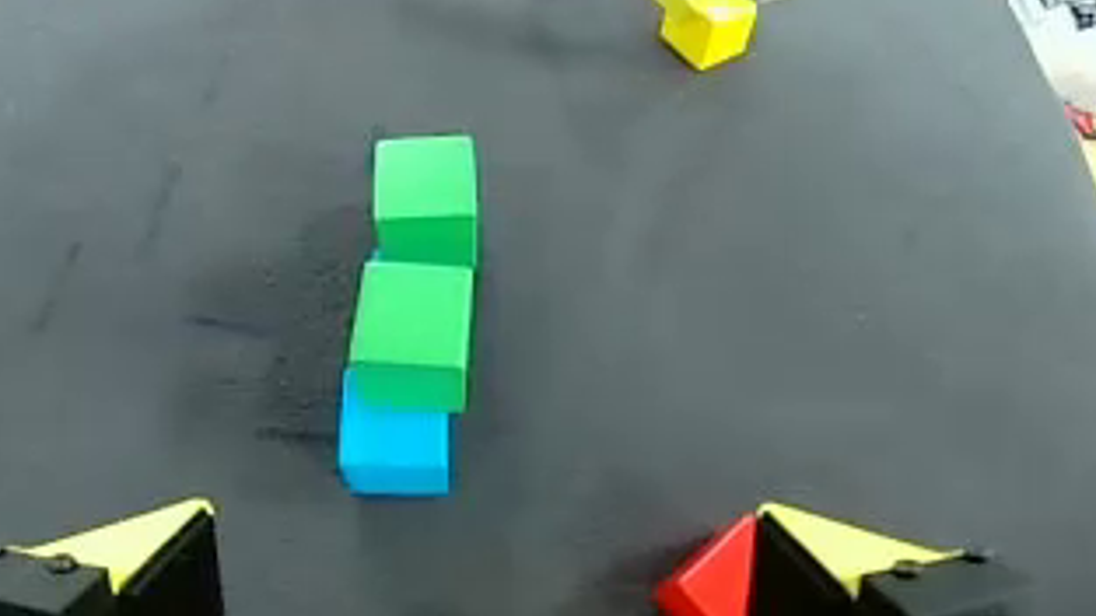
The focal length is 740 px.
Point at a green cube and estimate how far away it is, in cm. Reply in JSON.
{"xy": [414, 309], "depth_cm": 19.4}
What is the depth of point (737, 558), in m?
0.183
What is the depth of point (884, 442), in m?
0.231
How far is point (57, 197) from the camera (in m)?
0.287
